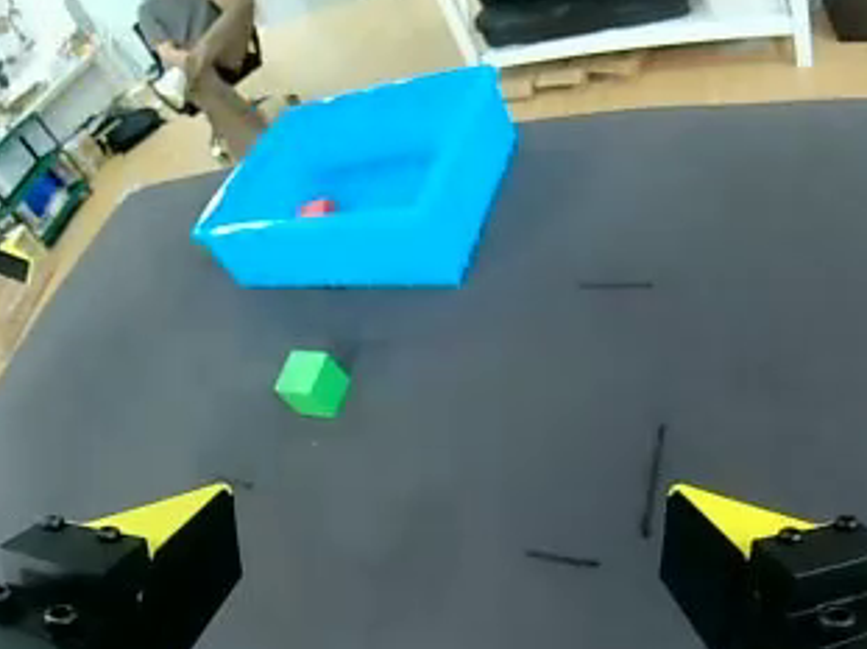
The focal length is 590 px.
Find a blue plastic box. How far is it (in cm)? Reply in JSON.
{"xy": [405, 157], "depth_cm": 52.1}
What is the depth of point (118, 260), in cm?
65.3
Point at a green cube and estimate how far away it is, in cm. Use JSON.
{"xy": [313, 382], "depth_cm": 34.6}
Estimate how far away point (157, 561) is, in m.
0.069
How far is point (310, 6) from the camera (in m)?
3.836
